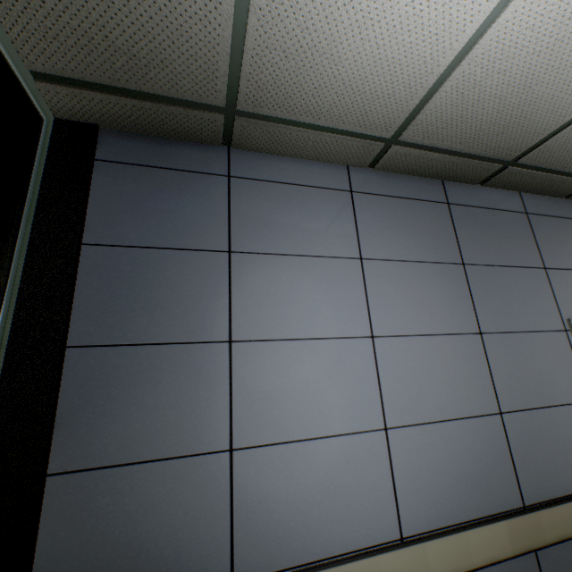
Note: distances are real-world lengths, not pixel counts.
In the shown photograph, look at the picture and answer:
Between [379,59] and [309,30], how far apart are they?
0.35 meters

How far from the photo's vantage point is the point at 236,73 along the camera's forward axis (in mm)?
1346

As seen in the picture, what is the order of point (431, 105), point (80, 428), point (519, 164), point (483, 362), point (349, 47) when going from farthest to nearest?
1. point (519, 164)
2. point (483, 362)
3. point (431, 105)
4. point (349, 47)
5. point (80, 428)

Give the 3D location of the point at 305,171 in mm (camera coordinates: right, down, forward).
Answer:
(126, -754, 1877)

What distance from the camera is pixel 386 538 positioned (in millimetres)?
1373

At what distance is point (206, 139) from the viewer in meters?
1.70

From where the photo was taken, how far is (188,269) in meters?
1.48

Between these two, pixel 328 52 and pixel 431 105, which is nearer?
pixel 328 52

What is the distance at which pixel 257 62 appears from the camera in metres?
1.29

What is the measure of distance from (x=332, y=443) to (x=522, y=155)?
7.58ft

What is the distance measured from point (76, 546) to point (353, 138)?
7.69 ft

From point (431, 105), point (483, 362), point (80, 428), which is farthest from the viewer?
point (483, 362)

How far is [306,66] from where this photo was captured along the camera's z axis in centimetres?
132

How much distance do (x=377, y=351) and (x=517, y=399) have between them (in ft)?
3.33

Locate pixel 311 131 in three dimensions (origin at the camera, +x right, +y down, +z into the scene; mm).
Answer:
(150, -909, 1687)

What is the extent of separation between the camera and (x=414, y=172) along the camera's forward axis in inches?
82.7

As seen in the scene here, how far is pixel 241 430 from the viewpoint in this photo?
1336 mm

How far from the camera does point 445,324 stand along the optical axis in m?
1.83

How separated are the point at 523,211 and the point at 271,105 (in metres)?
2.26

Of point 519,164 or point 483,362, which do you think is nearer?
point 483,362

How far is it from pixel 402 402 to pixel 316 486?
64 centimetres

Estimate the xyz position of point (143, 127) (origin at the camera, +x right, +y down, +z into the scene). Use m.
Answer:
(-0.79, -0.88, 1.58)

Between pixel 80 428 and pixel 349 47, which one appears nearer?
pixel 80 428
